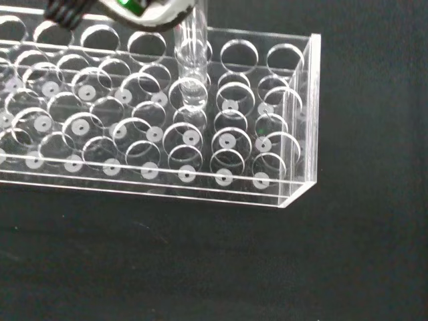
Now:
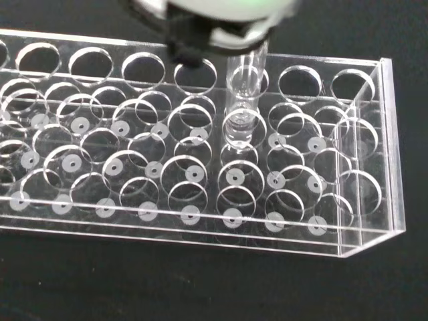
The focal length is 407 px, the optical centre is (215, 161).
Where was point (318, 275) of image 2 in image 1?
[260, 222]
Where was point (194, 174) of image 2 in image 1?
[155, 135]
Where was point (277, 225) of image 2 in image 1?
[226, 179]
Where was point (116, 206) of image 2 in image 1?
[83, 162]
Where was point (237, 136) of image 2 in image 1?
[190, 101]
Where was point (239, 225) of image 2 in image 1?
[192, 179]
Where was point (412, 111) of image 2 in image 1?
[353, 79]
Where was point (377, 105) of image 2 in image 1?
[305, 76]
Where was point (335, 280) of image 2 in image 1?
[274, 226]
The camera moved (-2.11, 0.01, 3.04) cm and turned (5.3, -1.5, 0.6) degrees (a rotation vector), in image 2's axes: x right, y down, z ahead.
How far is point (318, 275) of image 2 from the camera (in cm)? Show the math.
Same point in image 1: (260, 222)
Lens distortion: small
Without the rotation = (260, 222) rotated by (-5.3, 1.5, -0.6) degrees = (273, 261)
Parallax in x = 273 − 318 = -45 px
Pixels from centre = 273 − 215 = 58 px
Depth = (focal length × move right − pixels from centre × move ahead) / parallax = (407 × (-2.11) − 58 × 3.04) / (-45) = (-858.77 − 176.32) / (-45) = -1035.09 / (-45) = 23.0 cm
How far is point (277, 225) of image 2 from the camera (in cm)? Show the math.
Same point in image 1: (226, 179)
Lens distortion: small
Without the rotation = (226, 179) rotated by (-5.3, 1.5, -0.6) degrees = (237, 217)
Parallax in x = 237 − 277 = -40 px
Pixels from centre = 237 − 215 = 22 px
Depth = (focal length × move right − pixels from centre × move ahead) / parallax = (407 × (-2.11) − 22 × 3.04) / (-40) = (-858.77 − 66.88) / (-40) = -925.65 / (-40) = 23.1 cm
